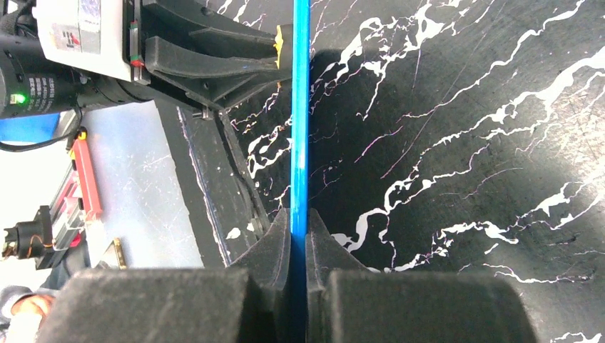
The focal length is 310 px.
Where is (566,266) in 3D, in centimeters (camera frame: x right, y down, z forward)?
(16.4, 5.7, 19.0)

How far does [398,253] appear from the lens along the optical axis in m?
0.259

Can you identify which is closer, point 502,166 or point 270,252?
point 270,252

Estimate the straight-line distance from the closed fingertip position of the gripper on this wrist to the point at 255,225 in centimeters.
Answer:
23.6

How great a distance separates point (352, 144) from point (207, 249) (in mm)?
266

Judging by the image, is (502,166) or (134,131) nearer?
(502,166)

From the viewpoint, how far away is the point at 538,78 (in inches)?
7.88

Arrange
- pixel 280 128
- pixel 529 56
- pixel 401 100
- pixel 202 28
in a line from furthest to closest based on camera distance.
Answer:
pixel 280 128 > pixel 401 100 > pixel 202 28 > pixel 529 56

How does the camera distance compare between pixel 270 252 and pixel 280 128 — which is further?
pixel 280 128

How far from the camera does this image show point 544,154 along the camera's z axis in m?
0.198

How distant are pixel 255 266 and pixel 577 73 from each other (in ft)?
0.747

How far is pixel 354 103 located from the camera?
0.286 metres

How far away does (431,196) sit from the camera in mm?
243

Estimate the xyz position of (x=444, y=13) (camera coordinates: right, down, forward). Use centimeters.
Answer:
(10.9, -12.4, 23.6)

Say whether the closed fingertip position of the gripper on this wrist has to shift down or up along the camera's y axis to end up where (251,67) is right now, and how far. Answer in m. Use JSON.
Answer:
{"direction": "up", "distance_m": 0.104}

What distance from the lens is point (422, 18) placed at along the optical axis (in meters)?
0.248

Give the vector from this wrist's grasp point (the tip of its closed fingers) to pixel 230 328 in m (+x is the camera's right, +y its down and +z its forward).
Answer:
(0.000, -0.001, -0.115)

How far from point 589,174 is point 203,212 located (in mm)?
409

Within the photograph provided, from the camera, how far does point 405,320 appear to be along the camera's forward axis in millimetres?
31

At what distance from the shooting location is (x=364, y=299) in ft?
0.107

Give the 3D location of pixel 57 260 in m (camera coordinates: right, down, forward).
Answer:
(-0.745, 0.260, 0.928)

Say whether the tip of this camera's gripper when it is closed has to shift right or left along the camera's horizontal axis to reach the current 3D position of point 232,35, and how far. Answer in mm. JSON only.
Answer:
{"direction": "left", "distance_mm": 49}

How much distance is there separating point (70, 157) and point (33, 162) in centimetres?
36.2

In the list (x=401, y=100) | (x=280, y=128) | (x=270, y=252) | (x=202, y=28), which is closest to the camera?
(x=270, y=252)

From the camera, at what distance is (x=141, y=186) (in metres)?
0.568

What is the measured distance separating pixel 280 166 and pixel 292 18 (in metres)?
0.161

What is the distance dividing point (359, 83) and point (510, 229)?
16.8cm
